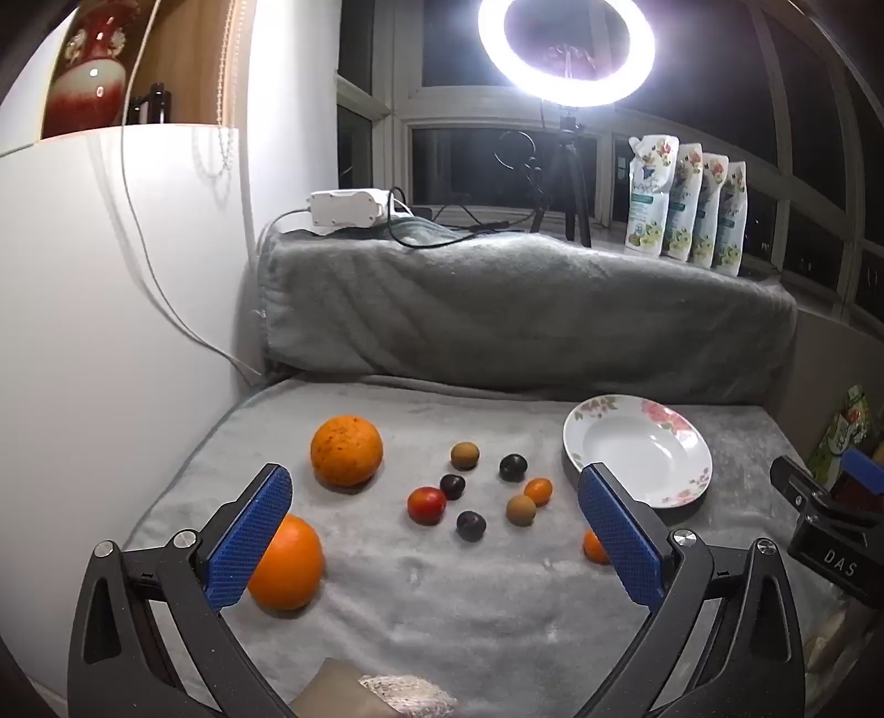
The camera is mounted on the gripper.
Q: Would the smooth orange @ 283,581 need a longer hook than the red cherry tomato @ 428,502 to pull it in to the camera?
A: No
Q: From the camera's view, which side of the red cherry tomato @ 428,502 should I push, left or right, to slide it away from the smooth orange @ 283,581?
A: Left
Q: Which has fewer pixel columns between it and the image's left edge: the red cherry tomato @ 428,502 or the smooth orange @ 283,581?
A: The smooth orange
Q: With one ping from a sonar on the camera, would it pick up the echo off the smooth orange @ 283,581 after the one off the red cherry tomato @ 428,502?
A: No
